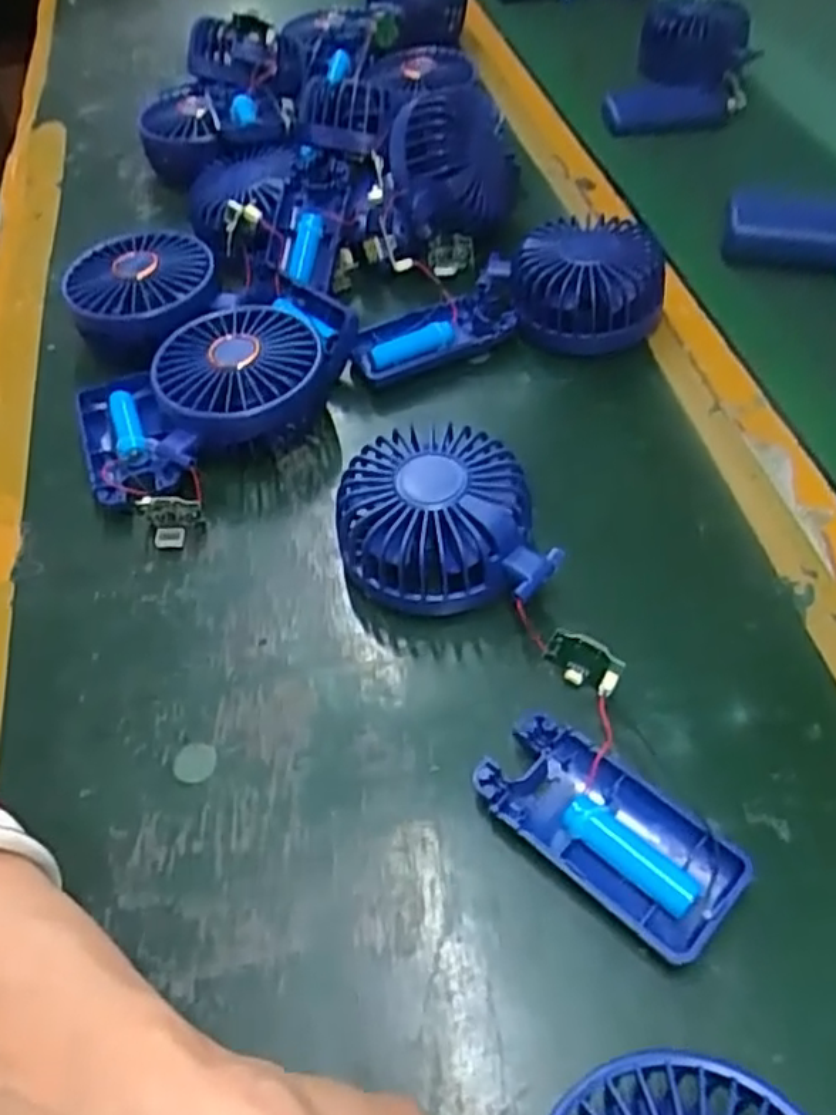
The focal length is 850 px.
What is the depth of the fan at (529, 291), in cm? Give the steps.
Edges: (359, 334), (664, 288)
Actual span ≈ 17.2 cm
Span in the image = √((664 − 359)² + (334 − 288)²) = 308 px
Depth = focal length × actual span / span in the image = 850 × 17.2 / 308 = 47.5 cm
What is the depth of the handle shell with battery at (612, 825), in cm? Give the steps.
Edges: (483, 760), (706, 945)
Actual span ≈ 10.3 cm
Span in the image = √((706 − 483)² + (945 − 760)²) = 290 px
Depth = focal length × actual span / span in the image = 850 × 10.3 / 290 = 30.2 cm
